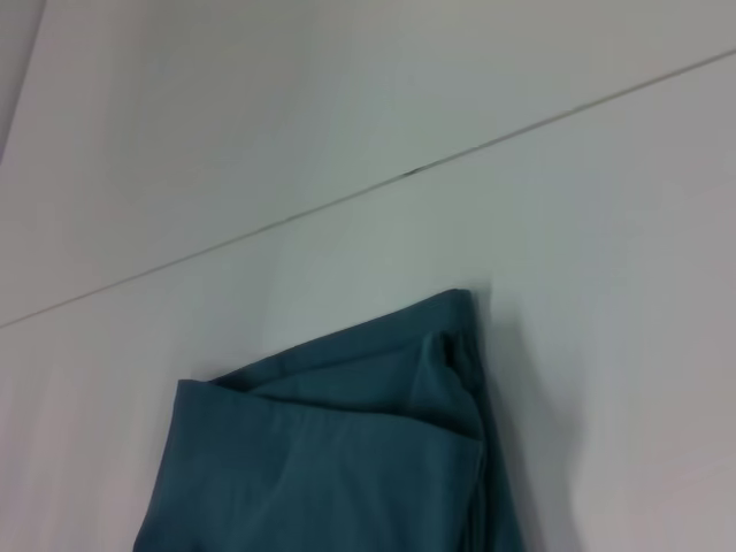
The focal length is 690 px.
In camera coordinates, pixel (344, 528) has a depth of 39.6 cm.
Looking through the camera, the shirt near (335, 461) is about 41.7 cm away.
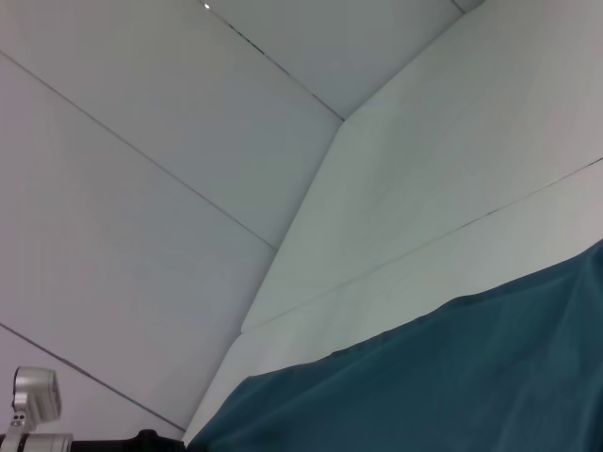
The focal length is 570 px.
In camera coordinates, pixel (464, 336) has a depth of 46.1 cm.
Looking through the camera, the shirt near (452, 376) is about 44.3 cm away.
